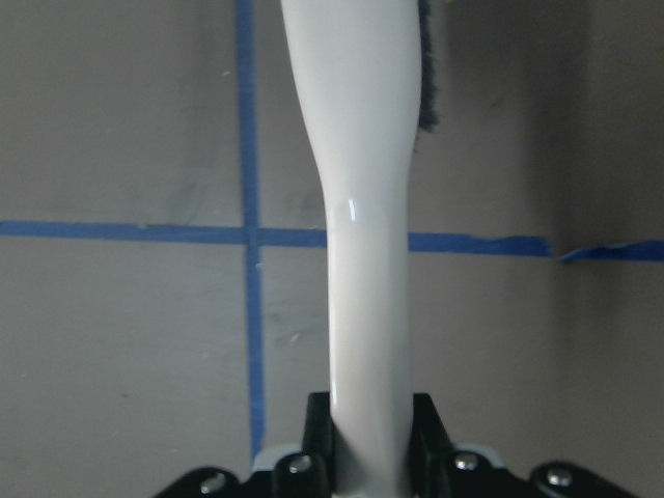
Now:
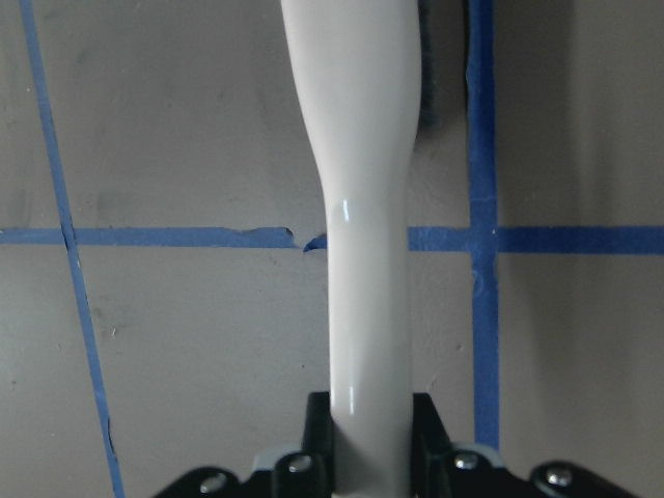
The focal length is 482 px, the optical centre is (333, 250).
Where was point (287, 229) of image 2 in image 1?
[543, 239]
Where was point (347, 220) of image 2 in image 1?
moved
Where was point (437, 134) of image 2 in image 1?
out of view
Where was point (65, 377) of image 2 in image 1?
[210, 386]
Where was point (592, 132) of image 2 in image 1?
out of view
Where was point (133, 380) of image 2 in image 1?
[311, 388]
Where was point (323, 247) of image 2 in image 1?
[584, 260]
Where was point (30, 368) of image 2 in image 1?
[156, 378]
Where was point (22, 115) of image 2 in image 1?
[209, 101]
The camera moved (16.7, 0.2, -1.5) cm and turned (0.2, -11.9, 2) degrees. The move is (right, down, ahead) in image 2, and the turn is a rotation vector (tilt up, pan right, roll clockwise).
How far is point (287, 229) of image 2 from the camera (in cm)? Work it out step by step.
Same point in image 1: (543, 239)
Lens distortion: small
With the camera's turn undone = (543, 239) rotated by (-0.2, 11.9, -2) degrees = (675, 229)
Shift in x = 675 − 287 = 388 px
Pixels from centre = 675 − 333 = 342 px
Depth = (focal length × move right − pixels from centre × move ahead) / shift = (482 × 16.7 − 342 × (-1.5)) / 388 = (8049.4 − (-513)) / 388 = 8562.4 / 388 = 22.1 cm
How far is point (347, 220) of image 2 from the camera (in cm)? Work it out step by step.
Same point in image 1: it moved, so can't triangulate
Depth ≈ 12.7 cm
